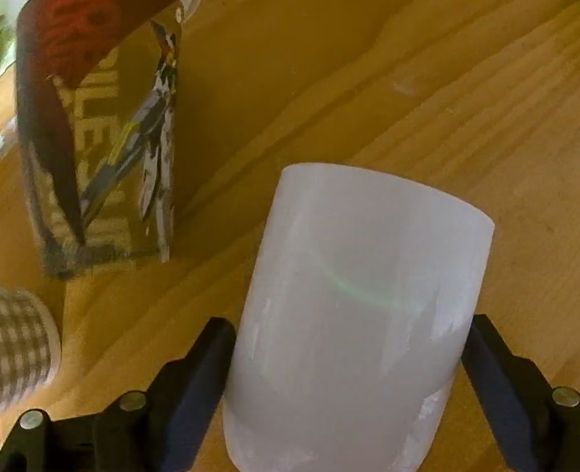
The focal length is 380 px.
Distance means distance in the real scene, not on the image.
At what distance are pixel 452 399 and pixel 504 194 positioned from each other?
10.1 cm

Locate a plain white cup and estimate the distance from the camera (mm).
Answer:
(356, 331), 81 mm

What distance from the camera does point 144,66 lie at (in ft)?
0.367

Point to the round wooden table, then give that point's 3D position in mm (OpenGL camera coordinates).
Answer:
(468,107), at (87, 64, -166)

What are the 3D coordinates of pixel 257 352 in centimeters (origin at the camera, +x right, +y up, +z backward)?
(-0.9, -2.9, -9.2)

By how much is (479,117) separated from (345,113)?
68 millimetres

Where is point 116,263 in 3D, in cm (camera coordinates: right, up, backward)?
(-5.5, -0.9, -11.2)

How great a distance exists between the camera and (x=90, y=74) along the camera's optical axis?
10.0 centimetres

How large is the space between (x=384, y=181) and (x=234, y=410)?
7.2 cm

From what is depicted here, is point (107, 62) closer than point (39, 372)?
Yes

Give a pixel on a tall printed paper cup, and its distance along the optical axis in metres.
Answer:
(96, 107), 0.103 metres

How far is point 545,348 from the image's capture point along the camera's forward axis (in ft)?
0.504

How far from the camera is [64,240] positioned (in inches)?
4.16

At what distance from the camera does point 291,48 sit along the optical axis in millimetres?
170

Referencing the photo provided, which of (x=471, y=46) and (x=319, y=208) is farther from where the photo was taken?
(x=471, y=46)

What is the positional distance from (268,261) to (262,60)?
0.116 metres

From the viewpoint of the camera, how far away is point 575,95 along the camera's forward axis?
0.166 m

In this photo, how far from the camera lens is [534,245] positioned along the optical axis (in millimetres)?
159

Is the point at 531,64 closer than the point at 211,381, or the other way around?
the point at 211,381

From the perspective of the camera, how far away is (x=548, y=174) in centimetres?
16.2
